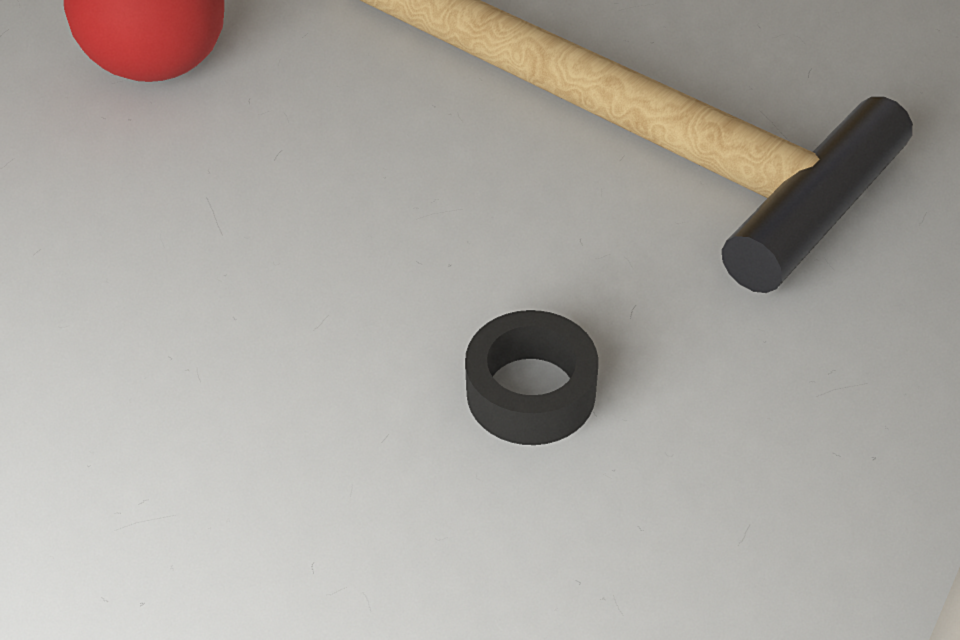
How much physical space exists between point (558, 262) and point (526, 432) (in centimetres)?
9.2

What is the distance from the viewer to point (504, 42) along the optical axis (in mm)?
540

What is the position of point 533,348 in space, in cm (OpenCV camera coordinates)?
(2.0, 1.1, 43.7)

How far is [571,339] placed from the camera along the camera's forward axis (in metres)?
0.423

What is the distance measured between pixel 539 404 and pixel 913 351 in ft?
0.488

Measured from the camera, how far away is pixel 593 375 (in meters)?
0.412

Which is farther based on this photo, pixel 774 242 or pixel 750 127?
pixel 750 127

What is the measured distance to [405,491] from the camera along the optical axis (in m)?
0.404

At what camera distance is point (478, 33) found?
21.55 inches

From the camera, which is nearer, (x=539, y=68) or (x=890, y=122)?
(x=890, y=122)

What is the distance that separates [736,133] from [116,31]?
0.274 meters

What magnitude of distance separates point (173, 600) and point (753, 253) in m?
0.246

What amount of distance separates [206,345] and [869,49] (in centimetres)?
34.7

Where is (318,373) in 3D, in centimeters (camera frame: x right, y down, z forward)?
(-6.1, 2.0, 43.9)

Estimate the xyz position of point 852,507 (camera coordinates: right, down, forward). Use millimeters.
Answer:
(126, 64, 396)

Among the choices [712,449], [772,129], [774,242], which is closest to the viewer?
[712,449]

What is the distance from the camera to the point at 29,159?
0.525 m

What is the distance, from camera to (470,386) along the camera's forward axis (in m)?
0.413

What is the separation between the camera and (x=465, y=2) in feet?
1.820

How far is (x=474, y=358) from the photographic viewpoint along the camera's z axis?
0.418m

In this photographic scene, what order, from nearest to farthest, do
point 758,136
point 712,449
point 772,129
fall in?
point 712,449
point 758,136
point 772,129

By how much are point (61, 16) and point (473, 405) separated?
0.335 m

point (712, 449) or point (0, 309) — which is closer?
point (712, 449)
